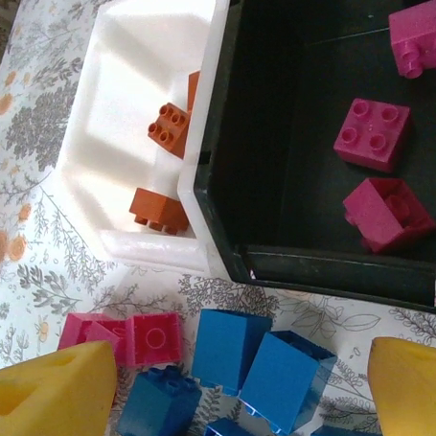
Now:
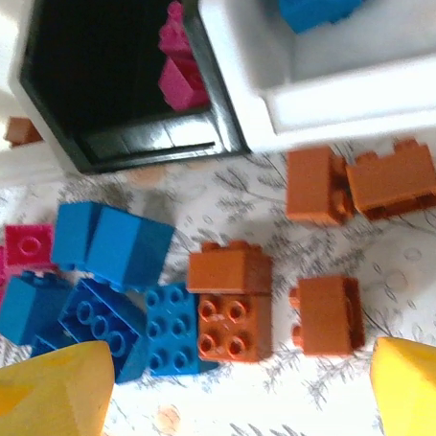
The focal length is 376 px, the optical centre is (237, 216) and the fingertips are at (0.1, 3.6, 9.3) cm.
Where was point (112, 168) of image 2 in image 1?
[278, 286]
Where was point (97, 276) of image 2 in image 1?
[254, 412]
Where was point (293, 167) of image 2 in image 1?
out of view
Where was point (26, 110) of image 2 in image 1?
[188, 212]
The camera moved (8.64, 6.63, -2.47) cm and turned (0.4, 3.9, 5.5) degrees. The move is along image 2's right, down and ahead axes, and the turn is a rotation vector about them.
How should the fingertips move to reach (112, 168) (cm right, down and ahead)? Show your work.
Match in image 1: (278, 286)
Lens distortion: small
With the camera's turn undone = (278, 286) rotated by (-0.4, -3.9, -5.5) degrees = (259, 285)
Disparity in x = 259 - 112 = 147 px
Pixels from centre = 259 - 237 = 22 px
Depth = (focal length * move right - pixels from centre * move ahead) / disparity = (376 * 8.64 - 22 * (-2.47)) / 147 = (3248.64 - (-54.34)) / 147 = 3302.98 / 147 = 22.5 cm
Right of the camera = (x - centre x) * depth / focal length = (112 - 237) * 22.5 / 376 = -7.5 cm
Down from the camera = (y - centre y) * depth / focal length = (168 - 216) * 22.5 / 376 = -2.9 cm
Offset = (right, down, depth) - fingertips = (-7.5, -2.9, 22.5) - (0.1, 3.6, 9.3) = (-7.6, -6.5, 13.2) cm
If I closed now, would that point be between the fingertips? no
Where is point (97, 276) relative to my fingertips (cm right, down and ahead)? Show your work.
Match in image 1: (254, 412)
Lens distortion: small
With the camera's turn undone = (254, 412) rotated by (-0.4, -3.9, -5.5) degrees = (247, 414)
Disparity in x = 247 - 97 = 150 px
Pixels from centre = 247 - 237 = 10 px
Depth = (focal length * move right - pixels from centre * move ahead) / disparity = (376 * 8.64 - 10 * (-2.47)) / 150 = (3248.64 - (-24.7)) / 150 = 3273.34 / 150 = 21.8 cm
Right of the camera = (x - centre x) * depth / focal length = (97 - 237) * 21.8 / 376 = -8.1 cm
Down from the camera = (y - centre y) * depth / focal length = (276 - 216) * 21.8 / 376 = 3.5 cm
Offset = (right, down, depth) - fingertips = (-8.1, 3.5, 21.8) - (0.1, 3.6, 9.3) = (-8.2, -0.1, 12.5) cm
If I closed now, would that point be between the fingertips? no
